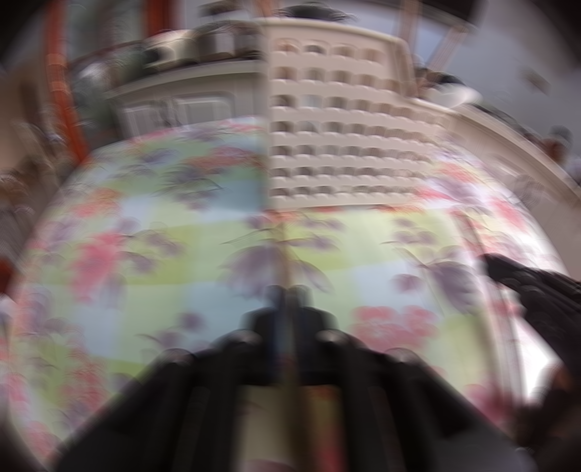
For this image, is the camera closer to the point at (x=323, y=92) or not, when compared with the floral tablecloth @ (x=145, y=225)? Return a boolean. true
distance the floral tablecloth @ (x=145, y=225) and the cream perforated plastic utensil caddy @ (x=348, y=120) 19.2 centimeters
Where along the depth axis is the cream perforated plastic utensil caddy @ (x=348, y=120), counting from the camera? 12.9 centimeters
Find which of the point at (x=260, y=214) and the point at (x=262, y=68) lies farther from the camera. the point at (x=260, y=214)
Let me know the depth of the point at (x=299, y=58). 9.5 centimeters
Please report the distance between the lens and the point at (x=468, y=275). 15.0 centimeters
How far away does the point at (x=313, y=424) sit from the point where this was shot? 8.7 centimeters
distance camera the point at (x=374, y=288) 14.4 centimeters
